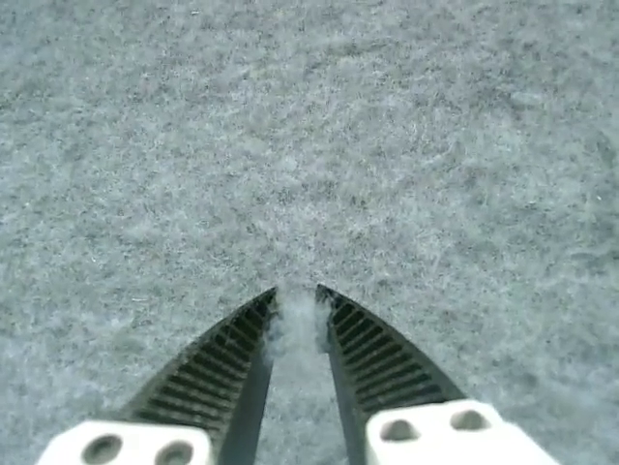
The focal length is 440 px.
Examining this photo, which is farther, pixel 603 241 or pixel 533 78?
pixel 533 78

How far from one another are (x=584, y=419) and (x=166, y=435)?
0.138 meters

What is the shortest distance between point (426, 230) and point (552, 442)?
0.267 feet

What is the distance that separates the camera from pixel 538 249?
0.161 m

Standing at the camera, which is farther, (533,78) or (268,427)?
(533,78)

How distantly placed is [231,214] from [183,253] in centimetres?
2.4

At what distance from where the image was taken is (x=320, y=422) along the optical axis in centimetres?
14.9

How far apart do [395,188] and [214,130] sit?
0.079m

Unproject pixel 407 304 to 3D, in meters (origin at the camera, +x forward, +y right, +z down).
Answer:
(0.158, 0.036, 0.026)

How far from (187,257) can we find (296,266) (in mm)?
43

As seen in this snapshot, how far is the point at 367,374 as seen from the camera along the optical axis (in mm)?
96

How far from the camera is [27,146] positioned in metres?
0.188

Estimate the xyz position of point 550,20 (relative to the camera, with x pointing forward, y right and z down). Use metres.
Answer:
(0.187, 0.103, -0.090)

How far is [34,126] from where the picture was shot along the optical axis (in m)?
0.191

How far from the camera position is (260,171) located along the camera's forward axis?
177 millimetres

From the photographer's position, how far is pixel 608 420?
0.144 m

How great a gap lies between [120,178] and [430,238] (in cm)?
12.7

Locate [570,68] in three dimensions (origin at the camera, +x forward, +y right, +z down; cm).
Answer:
(18.0, 10.7, -6.7)

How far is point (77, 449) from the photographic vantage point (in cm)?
7.0

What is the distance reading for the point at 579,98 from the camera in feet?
0.577
